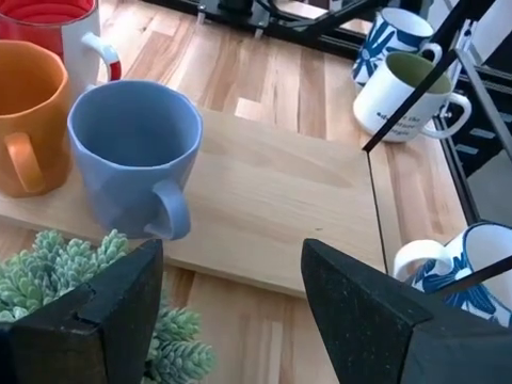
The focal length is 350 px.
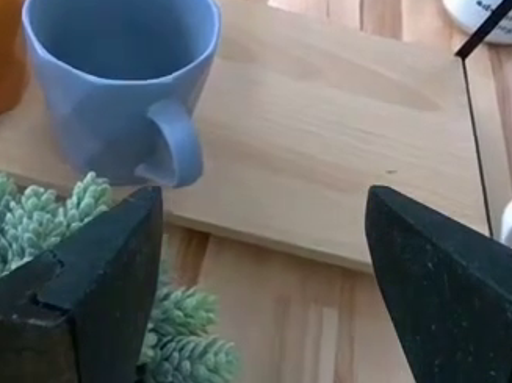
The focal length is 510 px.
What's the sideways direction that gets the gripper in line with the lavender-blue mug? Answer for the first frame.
left

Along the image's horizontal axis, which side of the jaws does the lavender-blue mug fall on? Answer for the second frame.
left

